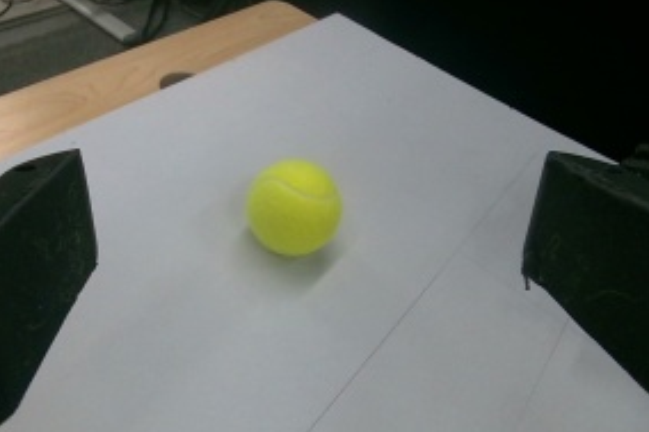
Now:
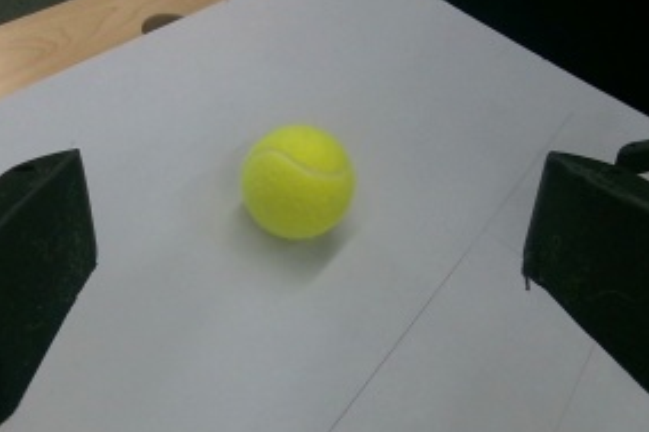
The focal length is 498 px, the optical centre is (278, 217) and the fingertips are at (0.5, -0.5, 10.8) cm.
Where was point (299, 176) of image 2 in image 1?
[294, 199]
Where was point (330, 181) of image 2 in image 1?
[321, 204]
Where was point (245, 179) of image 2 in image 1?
[249, 205]
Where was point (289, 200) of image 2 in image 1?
[286, 219]
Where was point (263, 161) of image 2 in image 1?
[265, 188]
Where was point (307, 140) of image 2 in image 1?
[301, 170]
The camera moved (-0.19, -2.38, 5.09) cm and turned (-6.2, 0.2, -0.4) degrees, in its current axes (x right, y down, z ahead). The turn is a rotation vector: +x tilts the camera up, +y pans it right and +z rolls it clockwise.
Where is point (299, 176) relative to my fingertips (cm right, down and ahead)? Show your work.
Match in image 1: (294, 199)
Lens distortion: small
Without the rotation = (294, 199) rotated by (6.2, -0.2, 0.4) degrees = (293, 145)
Disparity in y = 145 - 176 = -31 px
Pixels from centre = 145 - 217 = -72 px
Depth = (focal length × move down - pixels from centre × move ahead) / disparity = (498 × (-2.38) - (-72) × 5.09) / (-31) = (-1185.24 - (-366.48)) / (-31) = -818.76 / (-31) = 26.4 cm
Right of the camera = (x - centre x) × depth / focal length = (299 - 278) × 26.4 / 498 = 1.1 cm
Down from the camera = (y - centre y) × depth / focal length = (176 - 217) × 26.4 / 498 = -2.2 cm
From the fingertips = (right, down, depth) - fingertips = (1.1, -2.2, 26.4) - (0.5, -0.5, 10.8) = (0.6, -1.7, 15.6) cm
Between the fingers? no
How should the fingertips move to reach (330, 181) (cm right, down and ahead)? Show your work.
Match in image 1: (321, 204)
Lens distortion: small
Without the rotation = (321, 204) rotated by (6.2, -0.2, 0.4) degrees = (320, 150)
Disparity in y = 150 - 181 = -31 px
Pixels from centre = 150 - 217 = -67 px
Depth = (focal length × move down - pixels from centre × move ahead) / disparity = (498 × (-2.38) - (-67) × 5.09) / (-31) = (-1185.24 - (-341.03)) / (-31) = -844.21 / (-31) = 27.2 cm
Right of the camera = (x - centre x) × depth / focal length = (330 - 278) × 27.2 / 498 = 2.8 cm
Down from the camera = (y - centre y) × depth / focal length = (181 - 217) × 27.2 / 498 = -2.0 cm
From the fingertips = (right, down, depth) - fingertips = (2.8, -2.0, 27.2) - (0.5, -0.5, 10.8) = (2.3, -1.5, 16.4) cm
Between the fingers? no
